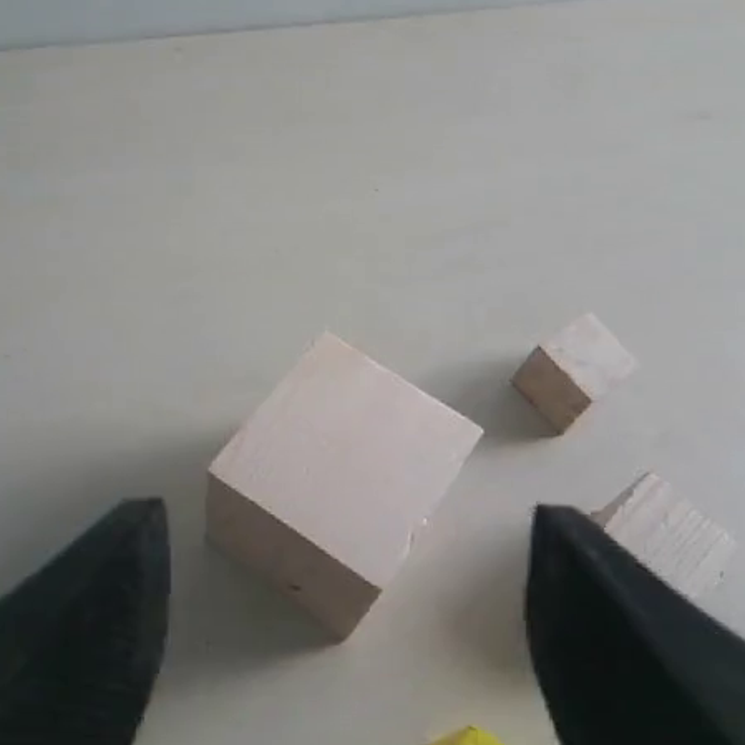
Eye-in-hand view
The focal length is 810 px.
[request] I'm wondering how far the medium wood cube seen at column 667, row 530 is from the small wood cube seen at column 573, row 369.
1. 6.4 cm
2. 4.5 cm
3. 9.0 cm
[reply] 3
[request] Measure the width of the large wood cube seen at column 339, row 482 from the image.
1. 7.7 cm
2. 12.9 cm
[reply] 1
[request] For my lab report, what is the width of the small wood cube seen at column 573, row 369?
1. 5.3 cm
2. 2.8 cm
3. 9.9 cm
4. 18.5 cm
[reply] 1
